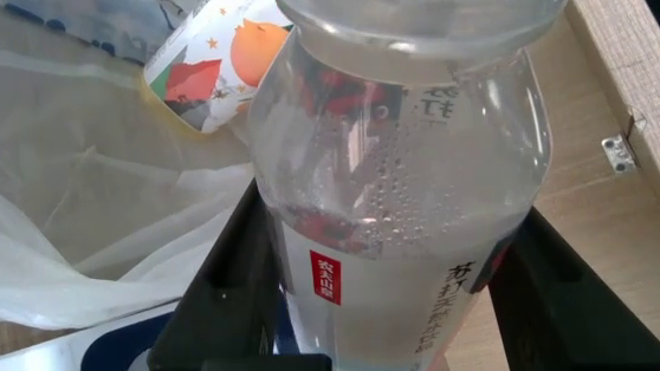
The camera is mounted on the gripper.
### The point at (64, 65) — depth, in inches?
The camera is 9.0 inches from the point at (64, 65).

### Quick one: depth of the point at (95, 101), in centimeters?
The point at (95, 101) sits about 23.6 centimeters away.

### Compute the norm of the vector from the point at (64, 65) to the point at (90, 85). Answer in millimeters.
About 16 millimeters, straight-line.

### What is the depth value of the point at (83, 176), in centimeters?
21.7 centimeters.

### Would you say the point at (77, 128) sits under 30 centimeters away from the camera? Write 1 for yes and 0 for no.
1

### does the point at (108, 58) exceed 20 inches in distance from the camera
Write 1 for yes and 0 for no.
0

